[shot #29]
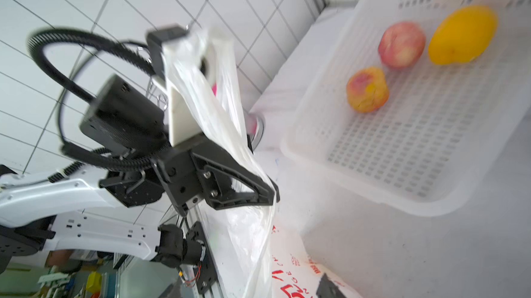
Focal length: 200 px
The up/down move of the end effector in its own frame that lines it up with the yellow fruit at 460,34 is 0.131 metres up.
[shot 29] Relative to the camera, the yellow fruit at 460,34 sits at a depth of 0.293 metres.
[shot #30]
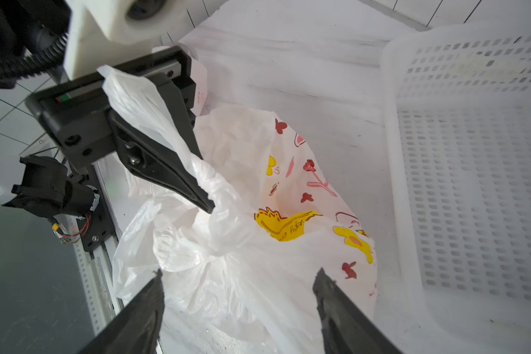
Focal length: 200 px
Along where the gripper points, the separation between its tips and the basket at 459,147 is 0.246 metres.
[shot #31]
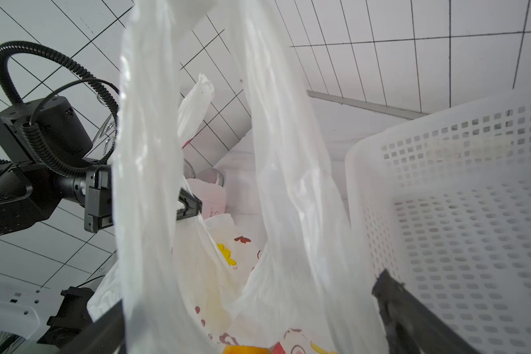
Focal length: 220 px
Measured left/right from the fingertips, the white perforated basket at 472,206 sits 0.285 metres right.
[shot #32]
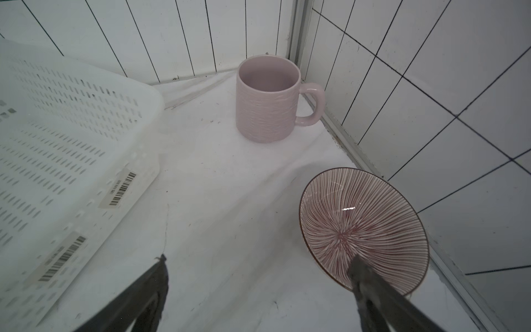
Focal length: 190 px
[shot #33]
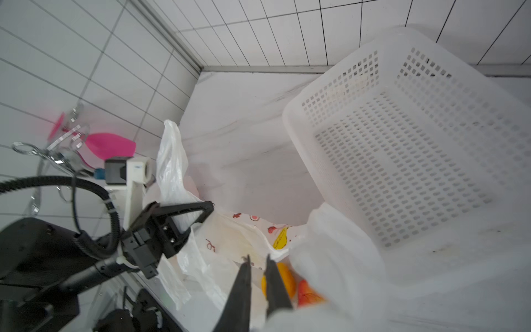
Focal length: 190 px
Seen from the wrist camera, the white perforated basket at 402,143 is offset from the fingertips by 0.292 metres right.
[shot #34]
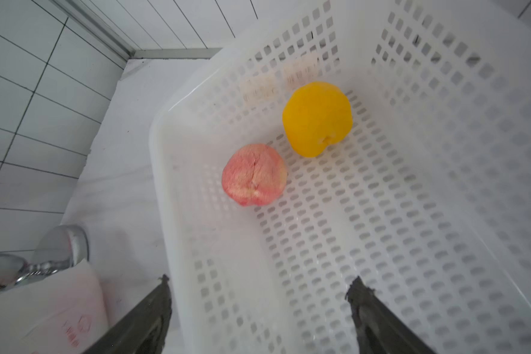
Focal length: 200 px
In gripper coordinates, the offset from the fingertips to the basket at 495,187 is 0.209 metres right, 0.002 metres up and 0.098 metres forward.
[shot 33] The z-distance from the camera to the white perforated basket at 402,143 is 0.378 metres.
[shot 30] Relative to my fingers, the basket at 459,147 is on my right.
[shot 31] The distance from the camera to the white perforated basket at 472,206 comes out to 0.308 metres.
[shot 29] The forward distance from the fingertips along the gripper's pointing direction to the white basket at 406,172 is 0.235 metres.
